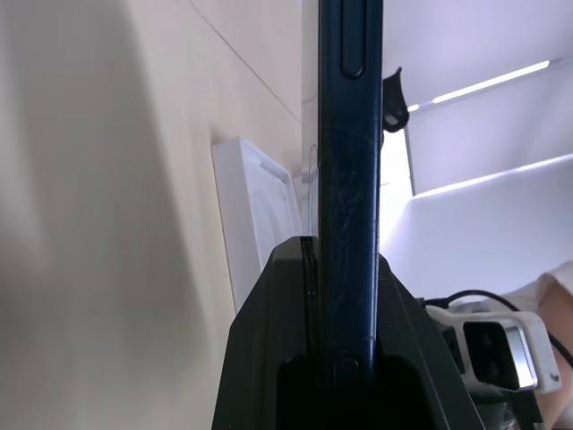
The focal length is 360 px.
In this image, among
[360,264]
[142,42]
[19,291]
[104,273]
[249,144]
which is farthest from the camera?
[249,144]

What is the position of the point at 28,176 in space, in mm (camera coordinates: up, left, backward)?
(12, 81, -109)

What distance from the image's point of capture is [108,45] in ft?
0.525

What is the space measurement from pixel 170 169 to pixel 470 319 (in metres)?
0.213

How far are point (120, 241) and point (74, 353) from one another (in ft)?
0.142

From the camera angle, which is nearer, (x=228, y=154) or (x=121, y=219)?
(x=121, y=219)

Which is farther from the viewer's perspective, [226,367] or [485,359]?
[485,359]

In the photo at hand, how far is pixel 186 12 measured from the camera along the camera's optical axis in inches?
9.59

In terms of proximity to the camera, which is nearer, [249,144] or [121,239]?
[121,239]

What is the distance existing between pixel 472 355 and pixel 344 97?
0.768 feet

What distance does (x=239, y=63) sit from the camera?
32.2 centimetres

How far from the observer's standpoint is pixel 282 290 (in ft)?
0.228

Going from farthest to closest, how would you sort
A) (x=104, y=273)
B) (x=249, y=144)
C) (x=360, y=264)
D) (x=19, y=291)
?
(x=249, y=144), (x=104, y=273), (x=19, y=291), (x=360, y=264)

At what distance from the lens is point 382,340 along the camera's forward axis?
6.3cm

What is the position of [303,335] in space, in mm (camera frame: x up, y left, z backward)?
(-21, -3, -63)

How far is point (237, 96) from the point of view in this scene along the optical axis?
0.294 metres

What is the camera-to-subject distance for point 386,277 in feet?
0.247

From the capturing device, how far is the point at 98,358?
0.113m

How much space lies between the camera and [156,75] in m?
0.189

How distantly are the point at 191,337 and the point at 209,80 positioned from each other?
0.176 metres

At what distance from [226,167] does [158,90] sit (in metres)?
0.059

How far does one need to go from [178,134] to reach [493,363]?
9.17 inches

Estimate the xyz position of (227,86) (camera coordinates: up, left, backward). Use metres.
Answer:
(0.103, 0.047, -0.281)
